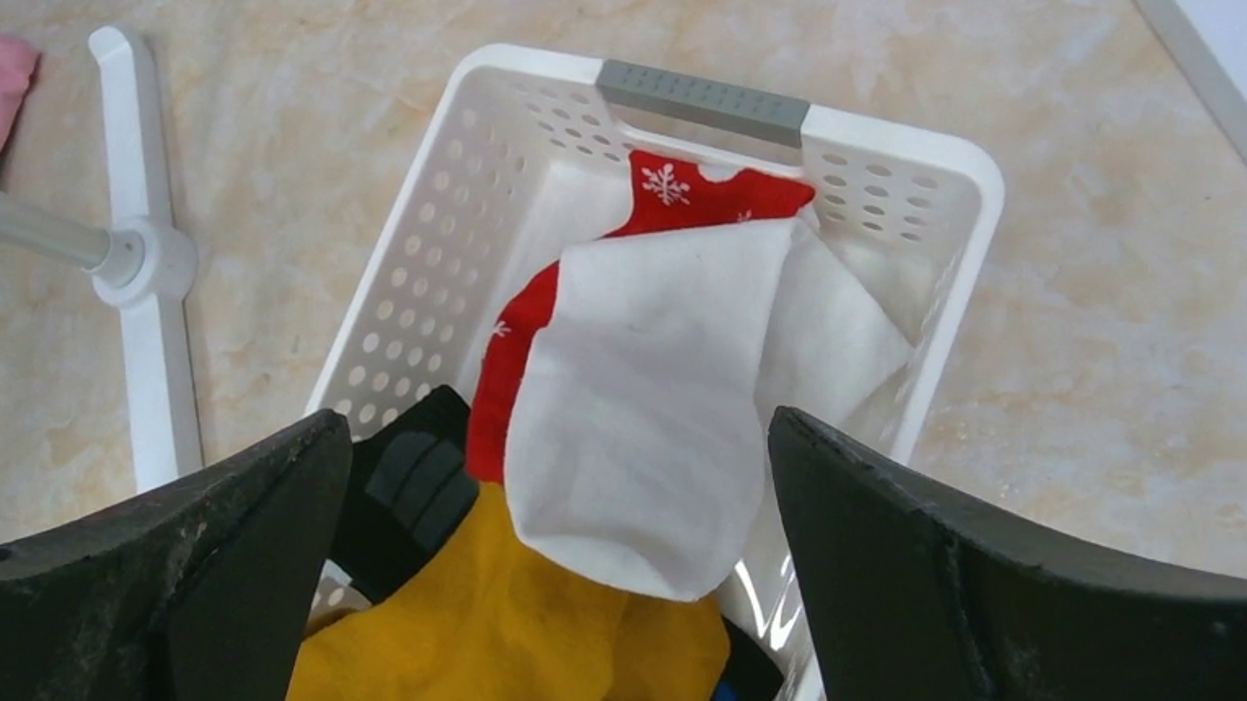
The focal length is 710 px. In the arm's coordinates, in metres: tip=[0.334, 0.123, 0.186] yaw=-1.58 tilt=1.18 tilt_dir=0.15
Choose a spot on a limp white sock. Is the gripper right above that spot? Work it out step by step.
Limp white sock: at (652, 418)
Spot straight below the gripper: (661, 459)
Error right in the picture ≈ -0.002 m
Error up in the picture ≈ 0.014 m
Picture right, in the arm's axes = (cos(yaw), sin(yaw)) = (cos(-1.58), sin(-1.58)) = (-0.009, -1.000)
Picture up, in the arm's axes = (-sin(yaw), cos(yaw)) = (1.000, -0.009)
Move = error right · picture right + error up · picture up = -0.002 · (-0.009, -1.000) + 0.014 · (1.000, -0.009) = (0.014, 0.002) m
New position = tip + move = (0.334, 0.123) + (0.014, 0.002) = (0.348, 0.125) m
Distance to move = √(0.014² + 0.002²) = 0.014 m
Lined up (within 0.02 m)? 0.014 < 0.02, so yes
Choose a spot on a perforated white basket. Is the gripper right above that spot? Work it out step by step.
Perforated white basket: at (408, 255)
Spot straight below the gripper: (661, 459)
Error right in the picture ≈ -0.108 m
Error up in the picture ≈ 0.090 m
Picture right, in the arm's axes = (cos(yaw), sin(yaw)) = (cos(-1.58), sin(-1.58)) = (-0.009, -1.000)
Picture up, in the arm's axes = (-sin(yaw), cos(yaw)) = (1.000, -0.009)
Move = error right · picture right + error up · picture up = -0.108 · (-0.009, -1.000) + 0.090 · (1.000, -0.009) = (0.091, 0.107) m
New position = tip + move = (0.334, 0.123) + (0.091, 0.107) = (0.425, 0.230) m
Distance to move = √(0.091² + 0.107²) = 0.140 m
Lined up (within 0.02 m)? 0.140 ≥ 0.02, so no
